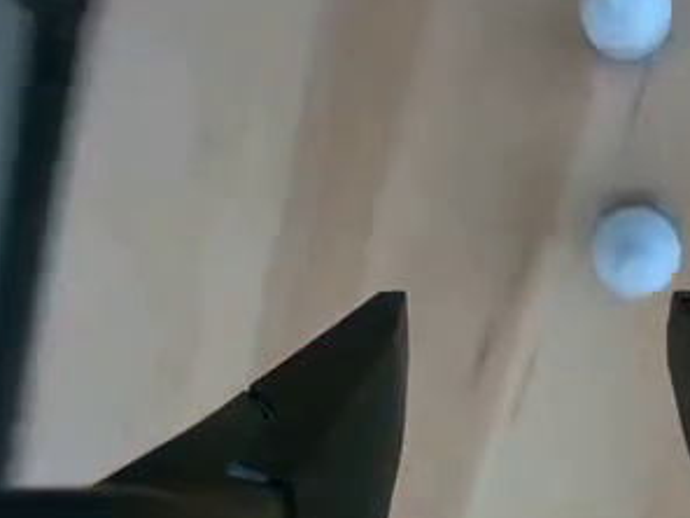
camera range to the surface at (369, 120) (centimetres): 20
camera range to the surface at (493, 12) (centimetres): 18
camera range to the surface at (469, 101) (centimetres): 19
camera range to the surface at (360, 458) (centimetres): 8
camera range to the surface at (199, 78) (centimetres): 22
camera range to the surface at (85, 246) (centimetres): 24
